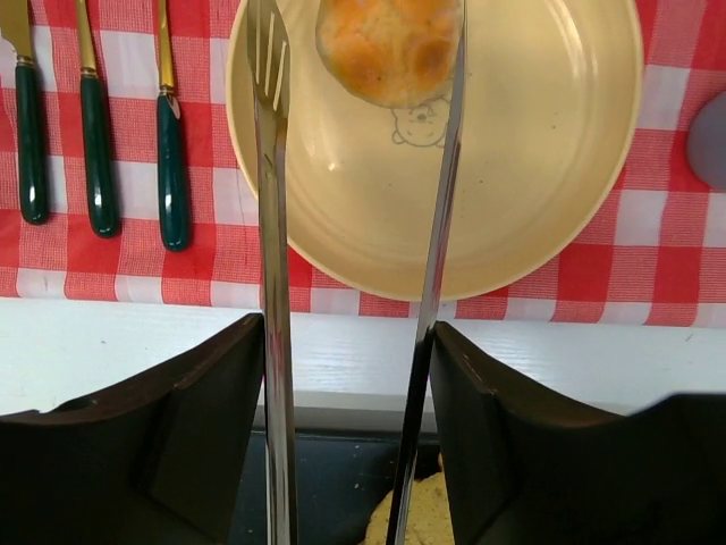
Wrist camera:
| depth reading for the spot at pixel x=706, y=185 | 24.8 centimeters |
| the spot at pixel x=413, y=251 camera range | 24.8 centimeters |
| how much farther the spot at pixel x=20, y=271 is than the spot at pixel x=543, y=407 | 17.3 centimeters |
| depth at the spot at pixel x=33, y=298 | 25.3 centimeters |
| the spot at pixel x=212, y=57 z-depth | 22.4 centimeters |
